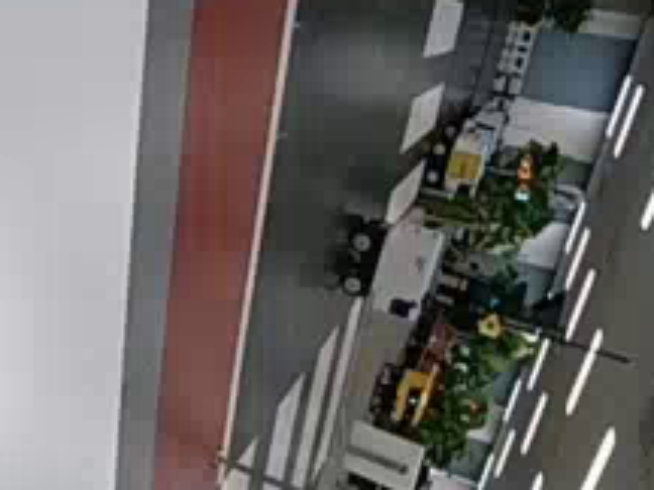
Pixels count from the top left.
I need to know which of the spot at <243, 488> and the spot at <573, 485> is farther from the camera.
the spot at <573, 485>

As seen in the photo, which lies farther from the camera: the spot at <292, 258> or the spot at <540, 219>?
the spot at <540, 219>

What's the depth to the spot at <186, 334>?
2.76 m

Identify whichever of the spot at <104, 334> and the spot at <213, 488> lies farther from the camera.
the spot at <213, 488>

